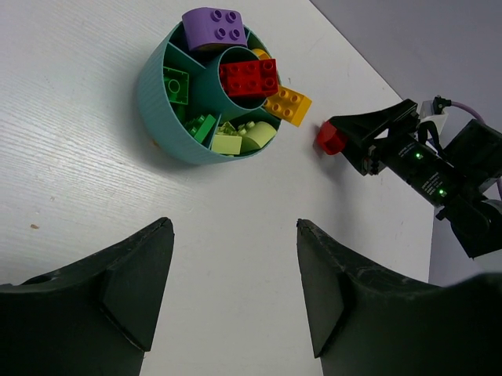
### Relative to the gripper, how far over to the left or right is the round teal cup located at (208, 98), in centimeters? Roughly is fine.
Left: 3 centimeters.

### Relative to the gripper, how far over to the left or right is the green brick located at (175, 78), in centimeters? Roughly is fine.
Left: 7 centimeters.

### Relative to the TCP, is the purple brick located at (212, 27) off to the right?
No.

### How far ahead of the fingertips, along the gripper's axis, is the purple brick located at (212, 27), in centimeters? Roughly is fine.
21 centimeters.

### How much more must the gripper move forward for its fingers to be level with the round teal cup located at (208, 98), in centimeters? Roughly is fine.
18 centimeters.

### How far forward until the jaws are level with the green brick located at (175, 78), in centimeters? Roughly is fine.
20 centimeters.

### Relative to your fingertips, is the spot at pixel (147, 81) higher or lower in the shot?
Higher.

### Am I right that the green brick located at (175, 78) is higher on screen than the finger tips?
Yes.

